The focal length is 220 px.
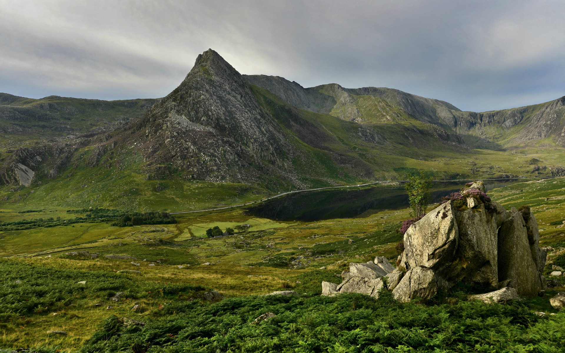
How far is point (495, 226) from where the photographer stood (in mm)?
20828

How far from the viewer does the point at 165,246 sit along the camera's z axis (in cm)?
7962

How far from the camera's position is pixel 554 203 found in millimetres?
65625

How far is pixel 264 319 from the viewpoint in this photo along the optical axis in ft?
53.5

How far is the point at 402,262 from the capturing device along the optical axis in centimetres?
2569

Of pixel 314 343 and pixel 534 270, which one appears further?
pixel 534 270

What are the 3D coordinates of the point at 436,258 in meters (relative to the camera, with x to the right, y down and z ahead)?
(13.80, 7.34, 19.83)

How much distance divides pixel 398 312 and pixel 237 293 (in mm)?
19331

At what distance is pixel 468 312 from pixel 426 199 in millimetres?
50905

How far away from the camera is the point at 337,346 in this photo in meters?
10.7

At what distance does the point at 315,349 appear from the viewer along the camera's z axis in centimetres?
1158

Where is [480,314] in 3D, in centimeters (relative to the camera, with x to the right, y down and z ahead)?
(1261, 877, 1409)

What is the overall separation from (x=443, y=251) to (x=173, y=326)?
2305 centimetres

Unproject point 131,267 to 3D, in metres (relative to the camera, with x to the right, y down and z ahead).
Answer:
(-26.40, 15.91, 38.69)

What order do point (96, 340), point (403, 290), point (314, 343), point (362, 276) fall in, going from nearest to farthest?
point (314, 343)
point (96, 340)
point (403, 290)
point (362, 276)

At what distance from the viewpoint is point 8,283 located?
2234 cm

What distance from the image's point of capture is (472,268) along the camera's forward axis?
64.5 feet

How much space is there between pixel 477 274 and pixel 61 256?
66913 mm

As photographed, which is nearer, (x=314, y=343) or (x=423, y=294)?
(x=314, y=343)

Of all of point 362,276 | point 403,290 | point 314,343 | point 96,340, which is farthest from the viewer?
point 362,276

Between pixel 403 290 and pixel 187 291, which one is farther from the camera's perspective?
pixel 187 291

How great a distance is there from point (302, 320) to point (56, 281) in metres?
28.6

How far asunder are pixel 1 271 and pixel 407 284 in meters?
44.3
